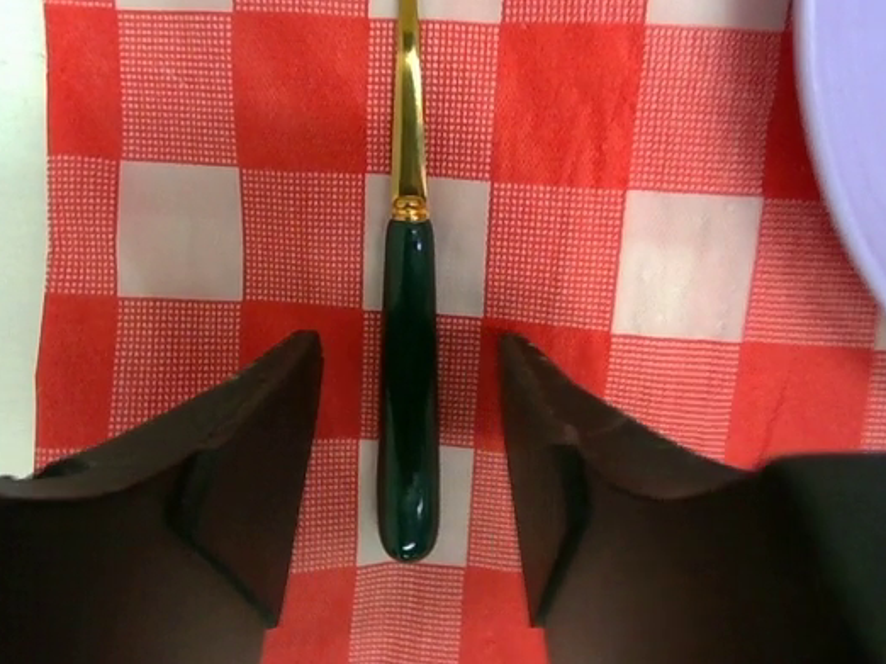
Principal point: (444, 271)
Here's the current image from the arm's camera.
Report the vector from the camera to the dark green handle as three numbers in m, with axes x right, y down, z forward.
(-0.008, 0.018, 0.148)

